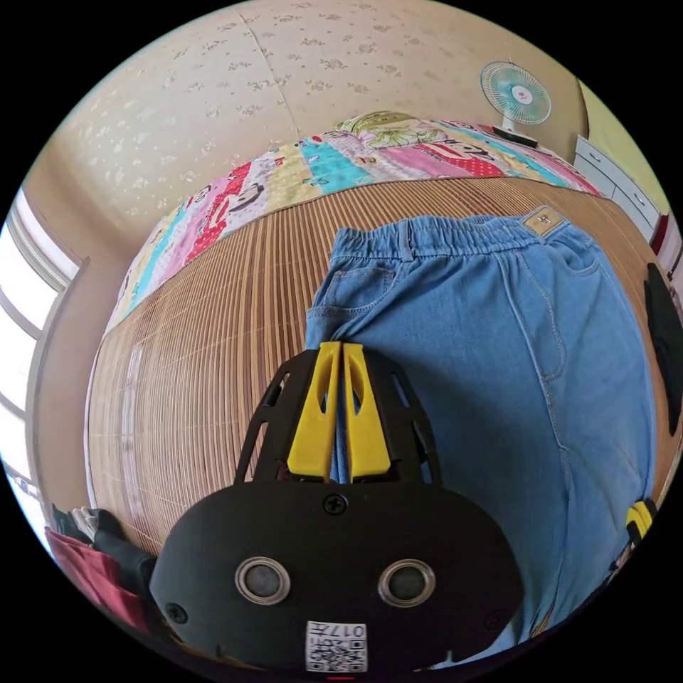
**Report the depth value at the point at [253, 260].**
Roughly 26.2 cm from the viewpoint.

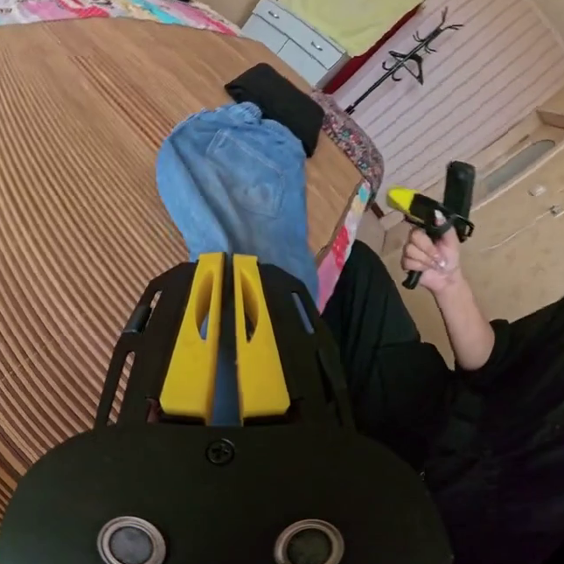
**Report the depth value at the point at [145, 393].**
Roughly 5.9 cm from the viewpoint.

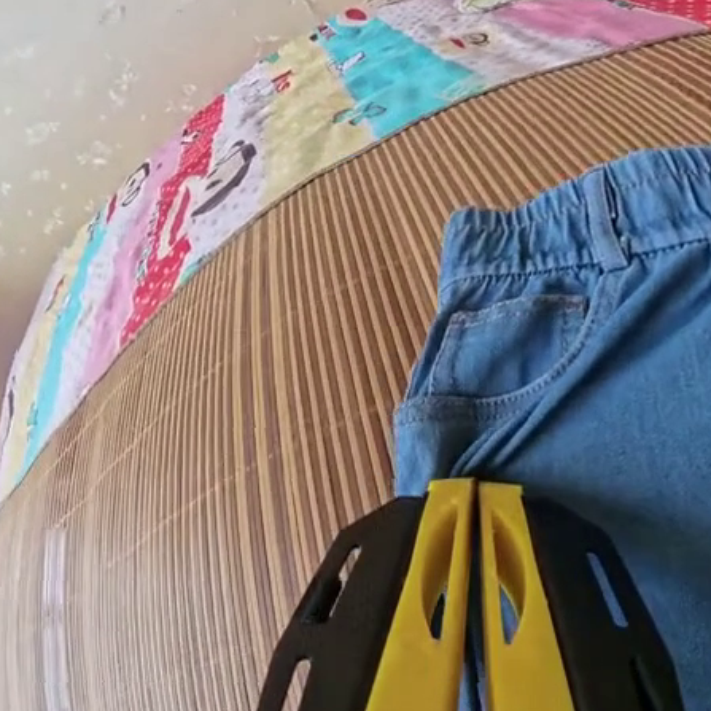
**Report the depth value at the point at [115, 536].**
Roughly 29.8 cm from the viewpoint.

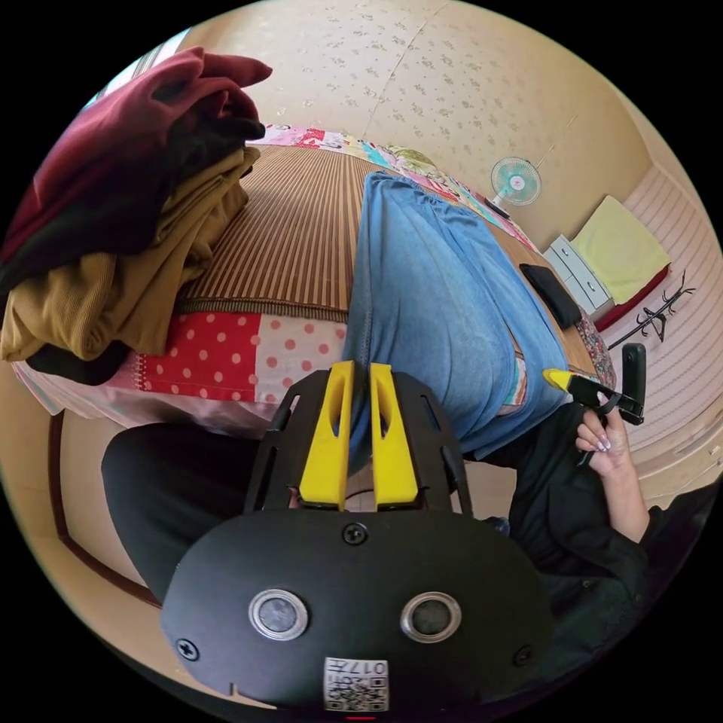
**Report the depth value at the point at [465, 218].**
Roughly 52.7 cm from the viewpoint.

